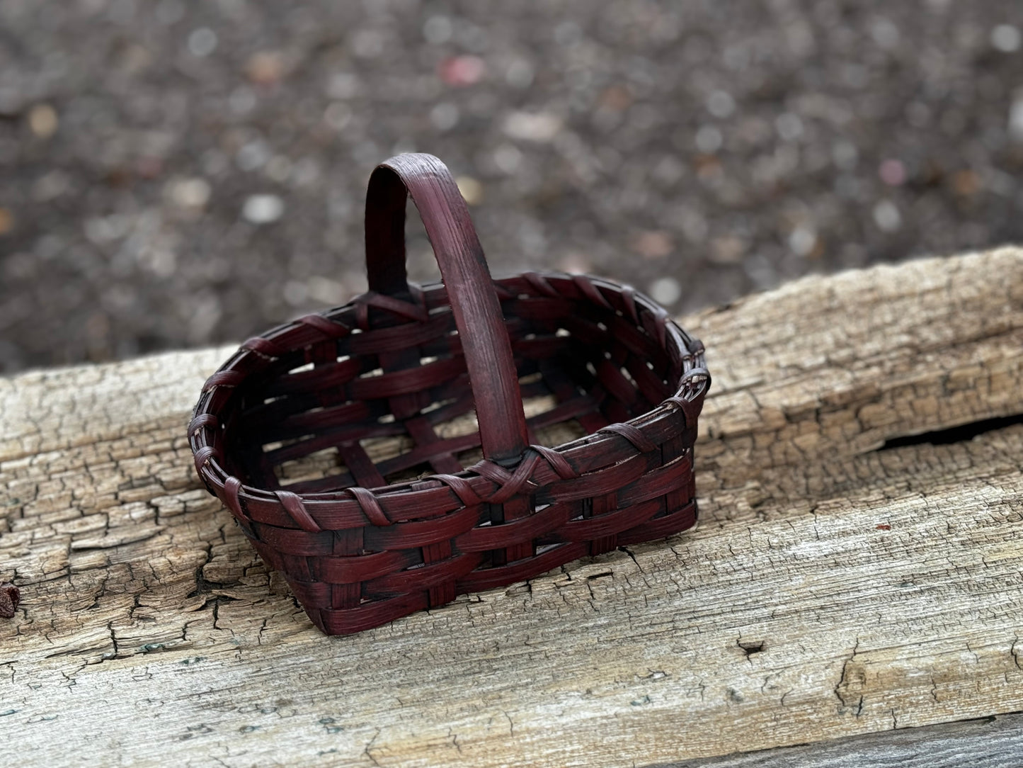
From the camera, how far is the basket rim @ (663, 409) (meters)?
0.46 meters.

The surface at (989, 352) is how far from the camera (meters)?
0.57 meters.

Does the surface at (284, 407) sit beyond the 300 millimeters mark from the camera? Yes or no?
Yes.

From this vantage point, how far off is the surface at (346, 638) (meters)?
0.46 meters.

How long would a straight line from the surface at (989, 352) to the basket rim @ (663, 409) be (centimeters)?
17 centimeters.

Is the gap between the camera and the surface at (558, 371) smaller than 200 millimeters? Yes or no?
No.

